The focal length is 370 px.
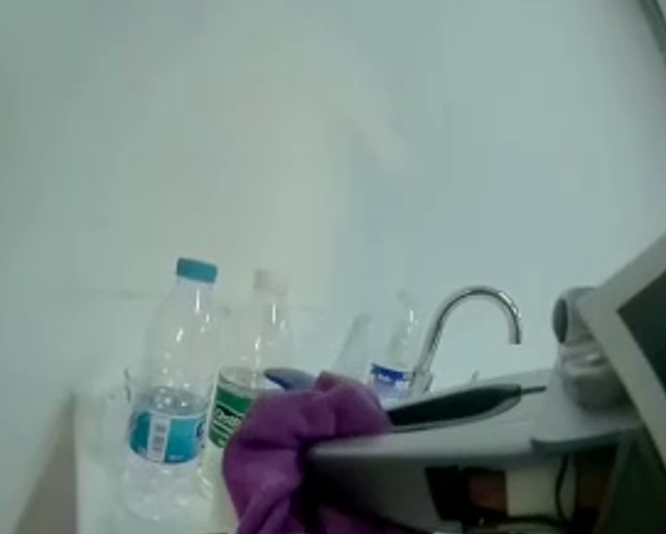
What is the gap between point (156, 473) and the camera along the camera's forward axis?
24.1 cm

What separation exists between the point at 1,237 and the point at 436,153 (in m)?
0.653

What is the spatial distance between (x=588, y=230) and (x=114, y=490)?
1.356 metres

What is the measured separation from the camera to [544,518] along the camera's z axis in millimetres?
95

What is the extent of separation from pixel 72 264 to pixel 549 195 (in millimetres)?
1035

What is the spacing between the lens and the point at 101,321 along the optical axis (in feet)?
1.204

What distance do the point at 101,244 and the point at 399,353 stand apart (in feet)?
1.482

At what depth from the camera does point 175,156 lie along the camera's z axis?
1.340 feet

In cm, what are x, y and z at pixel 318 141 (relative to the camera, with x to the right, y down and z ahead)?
(-1.7, -17.4, 52.1)

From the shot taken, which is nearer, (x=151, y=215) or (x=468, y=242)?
(x=151, y=215)

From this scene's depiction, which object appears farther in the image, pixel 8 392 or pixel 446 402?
pixel 8 392

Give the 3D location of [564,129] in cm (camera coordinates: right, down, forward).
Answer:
(62.3, -38.3, 96.6)

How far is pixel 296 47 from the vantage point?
0.489 m

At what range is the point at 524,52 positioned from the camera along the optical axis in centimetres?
82.6

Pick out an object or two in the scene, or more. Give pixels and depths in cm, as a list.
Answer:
- cloth (293, 456): 14.6 cm

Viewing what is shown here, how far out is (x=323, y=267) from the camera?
0.546m

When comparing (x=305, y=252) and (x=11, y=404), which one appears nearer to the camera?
(x=11, y=404)

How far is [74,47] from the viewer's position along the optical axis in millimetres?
329
